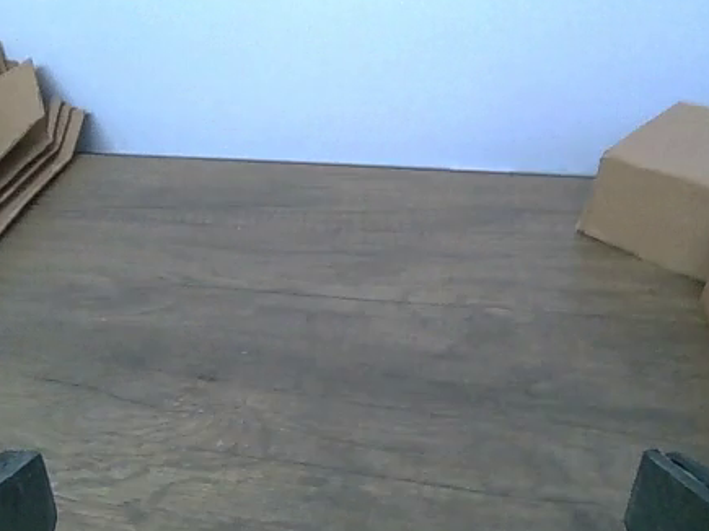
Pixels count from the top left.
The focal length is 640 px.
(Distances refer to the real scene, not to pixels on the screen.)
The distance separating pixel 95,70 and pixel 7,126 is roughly 0.086 m.
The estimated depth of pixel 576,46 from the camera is 0.471 m.
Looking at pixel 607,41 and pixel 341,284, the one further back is pixel 607,41.
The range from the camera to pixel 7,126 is 0.508 m.
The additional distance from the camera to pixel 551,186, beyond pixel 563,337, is 0.136 m.
